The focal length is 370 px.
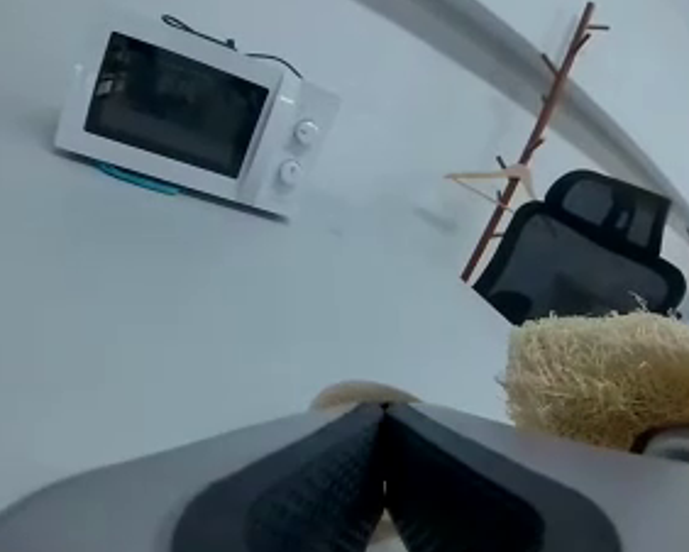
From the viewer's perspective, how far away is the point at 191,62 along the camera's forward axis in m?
0.497

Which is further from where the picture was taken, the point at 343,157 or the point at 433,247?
the point at 433,247

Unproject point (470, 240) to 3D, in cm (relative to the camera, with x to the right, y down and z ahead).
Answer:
(52.1, -14.1, 146.8)

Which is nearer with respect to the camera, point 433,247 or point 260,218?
point 260,218

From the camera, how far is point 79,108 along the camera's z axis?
0.478m

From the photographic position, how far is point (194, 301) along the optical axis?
0.360 metres

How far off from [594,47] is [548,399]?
1.562 m

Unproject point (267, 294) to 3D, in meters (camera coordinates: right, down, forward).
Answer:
(-0.090, 0.022, 0.431)

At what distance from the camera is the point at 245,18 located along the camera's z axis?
0.850 meters

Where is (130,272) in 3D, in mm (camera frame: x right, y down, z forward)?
(-218, 0, 355)

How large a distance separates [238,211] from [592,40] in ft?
4.608

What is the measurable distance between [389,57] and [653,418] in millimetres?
1171

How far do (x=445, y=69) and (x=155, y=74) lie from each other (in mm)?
947

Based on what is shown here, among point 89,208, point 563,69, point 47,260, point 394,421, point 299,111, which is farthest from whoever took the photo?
point 563,69

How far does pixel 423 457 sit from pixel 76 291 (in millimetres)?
324

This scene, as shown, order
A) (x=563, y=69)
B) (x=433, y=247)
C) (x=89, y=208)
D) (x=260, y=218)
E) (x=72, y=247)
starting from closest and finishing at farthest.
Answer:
(x=72, y=247) < (x=89, y=208) < (x=260, y=218) < (x=563, y=69) < (x=433, y=247)

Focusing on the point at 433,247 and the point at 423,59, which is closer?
the point at 423,59

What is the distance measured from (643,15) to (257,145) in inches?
68.08

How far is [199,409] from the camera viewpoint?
25.3 cm

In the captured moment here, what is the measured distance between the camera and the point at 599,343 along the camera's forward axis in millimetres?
112

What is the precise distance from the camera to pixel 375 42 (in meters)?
0.979

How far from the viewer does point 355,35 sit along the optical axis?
3.133 feet

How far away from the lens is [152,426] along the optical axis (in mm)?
223
